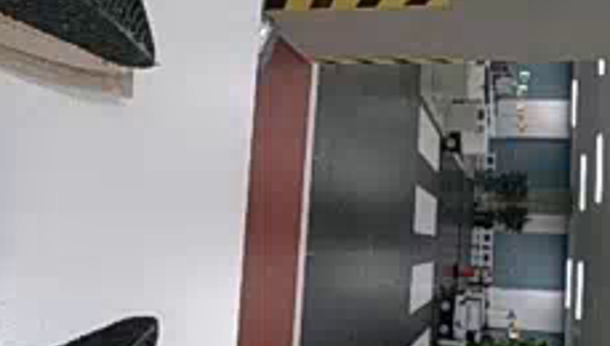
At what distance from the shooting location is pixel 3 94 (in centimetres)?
31.3

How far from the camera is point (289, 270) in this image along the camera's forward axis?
300.2 cm

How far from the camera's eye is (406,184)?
6002 millimetres

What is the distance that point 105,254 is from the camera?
0.384 m

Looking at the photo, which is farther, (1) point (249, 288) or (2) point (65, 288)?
(1) point (249, 288)

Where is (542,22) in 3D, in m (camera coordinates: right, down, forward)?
(0.929, -0.590, 2.181)

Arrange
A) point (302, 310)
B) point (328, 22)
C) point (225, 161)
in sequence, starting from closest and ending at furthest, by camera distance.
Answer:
point (225, 161) < point (328, 22) < point (302, 310)

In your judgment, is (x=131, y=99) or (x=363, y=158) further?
(x=363, y=158)

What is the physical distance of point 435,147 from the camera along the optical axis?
8.002m

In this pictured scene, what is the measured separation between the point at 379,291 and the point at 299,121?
7.876ft

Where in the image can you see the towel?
[14,46]

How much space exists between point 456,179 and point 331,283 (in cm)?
777.5

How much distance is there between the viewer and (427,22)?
229.1cm

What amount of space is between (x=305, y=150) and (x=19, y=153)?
2812 mm

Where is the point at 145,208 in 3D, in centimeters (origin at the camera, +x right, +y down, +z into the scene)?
(-11.0, 2.6, 42.0)

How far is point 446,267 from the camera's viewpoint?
9.548 meters

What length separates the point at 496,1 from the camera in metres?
2.039

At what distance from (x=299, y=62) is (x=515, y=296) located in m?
13.079
